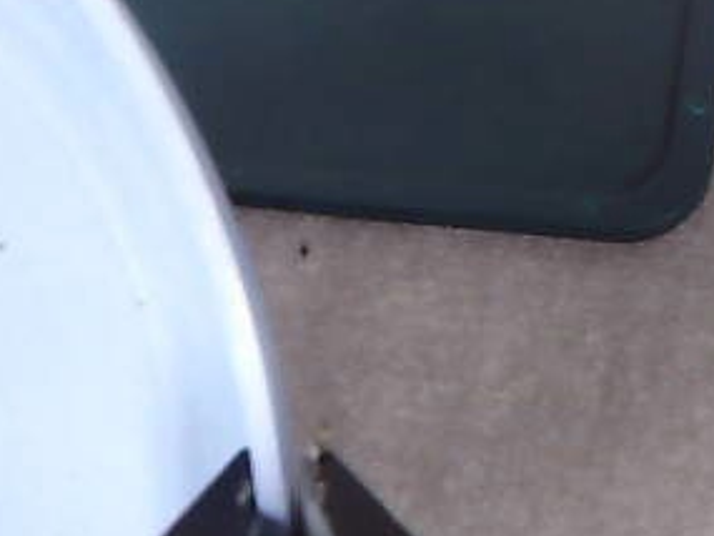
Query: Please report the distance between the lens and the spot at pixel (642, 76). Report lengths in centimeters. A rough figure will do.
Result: Around 34 centimeters.
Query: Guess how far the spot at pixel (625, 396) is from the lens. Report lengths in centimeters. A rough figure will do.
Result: Around 31 centimeters.
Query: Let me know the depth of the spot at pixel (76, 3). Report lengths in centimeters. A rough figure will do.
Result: Around 12 centimeters.
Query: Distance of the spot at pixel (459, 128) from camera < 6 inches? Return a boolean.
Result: False
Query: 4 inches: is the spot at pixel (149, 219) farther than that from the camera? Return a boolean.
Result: True
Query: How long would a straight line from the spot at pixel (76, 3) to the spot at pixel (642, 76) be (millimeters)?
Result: Around 247 millimeters.
